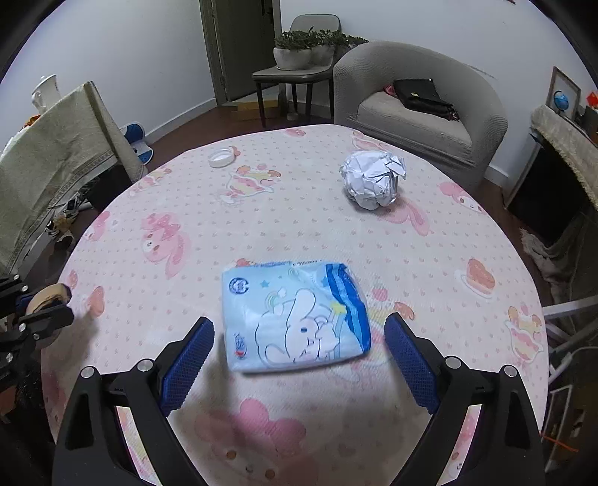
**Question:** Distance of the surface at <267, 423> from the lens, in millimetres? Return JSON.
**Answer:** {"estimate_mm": 95}

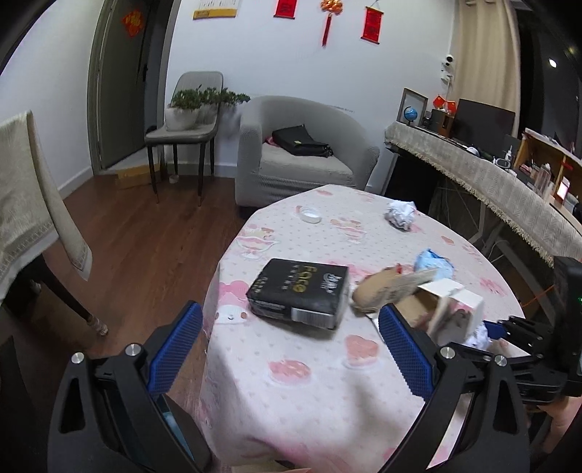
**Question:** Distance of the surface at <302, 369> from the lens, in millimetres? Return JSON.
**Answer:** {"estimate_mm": 143}

